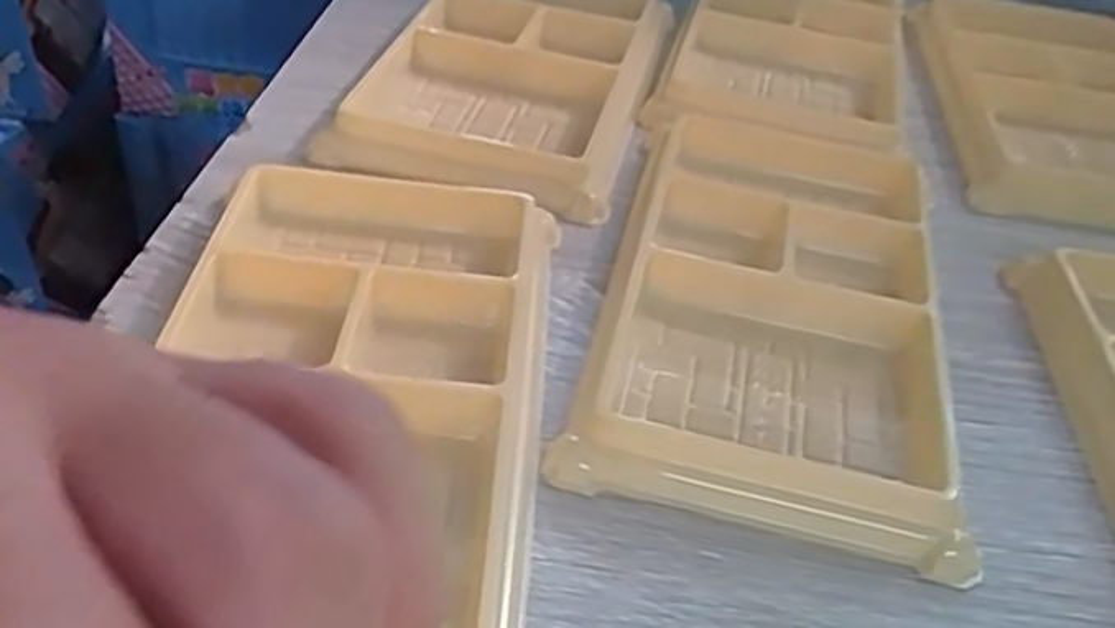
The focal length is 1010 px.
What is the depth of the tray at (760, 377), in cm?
23.4
